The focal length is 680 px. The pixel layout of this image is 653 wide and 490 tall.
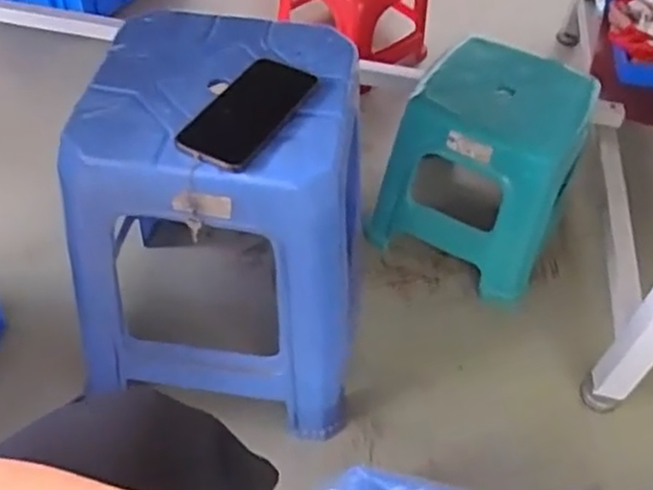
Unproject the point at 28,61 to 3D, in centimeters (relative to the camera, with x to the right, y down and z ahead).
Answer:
(-59.4, -36.7, 133.1)

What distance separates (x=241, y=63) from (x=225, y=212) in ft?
0.613

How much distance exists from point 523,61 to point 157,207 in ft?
2.048

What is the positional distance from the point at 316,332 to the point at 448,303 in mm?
362

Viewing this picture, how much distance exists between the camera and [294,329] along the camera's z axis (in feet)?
2.555

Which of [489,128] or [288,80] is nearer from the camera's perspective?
[288,80]

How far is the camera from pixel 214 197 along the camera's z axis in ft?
2.084

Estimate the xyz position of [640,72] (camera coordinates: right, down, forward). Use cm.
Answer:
(53.5, -29.3, 116.9)

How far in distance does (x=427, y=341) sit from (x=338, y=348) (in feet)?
0.869

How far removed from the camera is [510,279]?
1019 mm

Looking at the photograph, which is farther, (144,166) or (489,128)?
(489,128)

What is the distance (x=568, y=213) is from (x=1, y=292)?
986 mm

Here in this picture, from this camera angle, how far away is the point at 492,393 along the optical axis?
0.931m

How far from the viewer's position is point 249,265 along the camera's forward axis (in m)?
1.123

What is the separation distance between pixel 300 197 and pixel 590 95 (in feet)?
1.866

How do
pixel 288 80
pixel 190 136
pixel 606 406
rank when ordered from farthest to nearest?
pixel 606 406 → pixel 288 80 → pixel 190 136

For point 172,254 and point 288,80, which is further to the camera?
point 172,254

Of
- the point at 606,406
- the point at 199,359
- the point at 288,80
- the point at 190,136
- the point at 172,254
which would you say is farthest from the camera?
the point at 172,254

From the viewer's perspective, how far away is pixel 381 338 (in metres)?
1.054

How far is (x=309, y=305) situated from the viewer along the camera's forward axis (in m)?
0.756

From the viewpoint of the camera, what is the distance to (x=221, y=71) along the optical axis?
732mm

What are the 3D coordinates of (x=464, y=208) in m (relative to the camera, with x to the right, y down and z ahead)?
(0.258, -0.068, 1.272)

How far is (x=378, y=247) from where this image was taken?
1.114m
